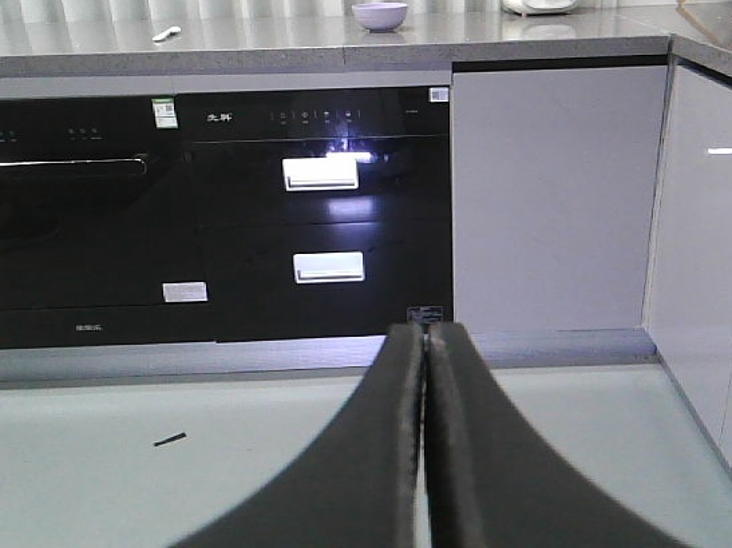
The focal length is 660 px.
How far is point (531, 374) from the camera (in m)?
1.660
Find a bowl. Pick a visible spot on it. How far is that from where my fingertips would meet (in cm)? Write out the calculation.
Where the fingertips would meet: pixel (428, 371), depth ~ 12.0 cm
Bowl: pixel (379, 16), depth ~ 154.7 cm
Ahead = object depth - fingertip depth = 154.7 - 12.0 = 142.7 cm
Right of the fingertips ~ -11.2 cm
Down from the fingertips ~ -47.2 cm
Total distance = sqrt(ahead**2 + right**2 + down**2) = sqrt(142.7**2 + (-11.2)**2 + (-47.2)**2) = 150.7 cm
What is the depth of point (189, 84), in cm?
139.4
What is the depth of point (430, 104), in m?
1.416
